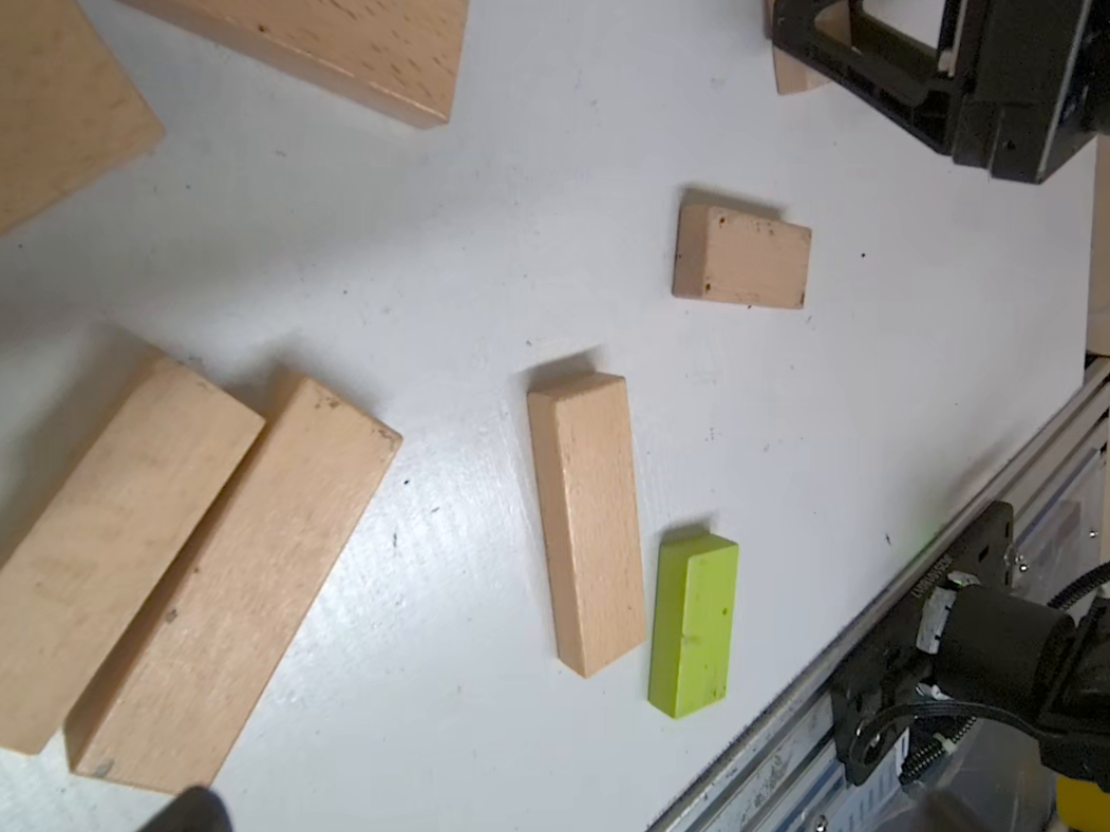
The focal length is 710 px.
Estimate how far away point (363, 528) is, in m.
0.18
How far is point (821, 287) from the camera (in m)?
0.30
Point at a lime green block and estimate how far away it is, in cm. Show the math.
Pixel: (696, 563)
Edges: (687, 714), (700, 536)
Size in the image = √((700 − 687)² + (714 − 536)²) = 178 px
Actual size ≈ 6.3 cm
Depth = focal length × actual size ÷ size in the image = 710 × 6.3 ÷ 178 = 25.1 cm
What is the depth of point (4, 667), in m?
0.13
